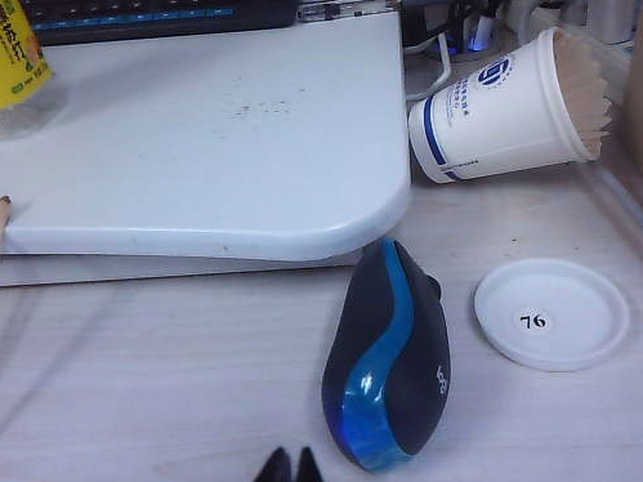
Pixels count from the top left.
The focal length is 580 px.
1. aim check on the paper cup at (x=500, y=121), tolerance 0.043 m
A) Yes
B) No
B)
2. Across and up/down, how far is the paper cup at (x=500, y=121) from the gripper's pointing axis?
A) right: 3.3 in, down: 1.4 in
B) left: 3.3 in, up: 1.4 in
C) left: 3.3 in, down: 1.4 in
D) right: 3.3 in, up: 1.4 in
A)
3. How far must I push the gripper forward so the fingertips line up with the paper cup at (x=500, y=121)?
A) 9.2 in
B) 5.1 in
A)
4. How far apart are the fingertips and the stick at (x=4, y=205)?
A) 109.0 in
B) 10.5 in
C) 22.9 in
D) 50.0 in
B)
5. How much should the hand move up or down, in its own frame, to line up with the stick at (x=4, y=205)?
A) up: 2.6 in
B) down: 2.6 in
B)
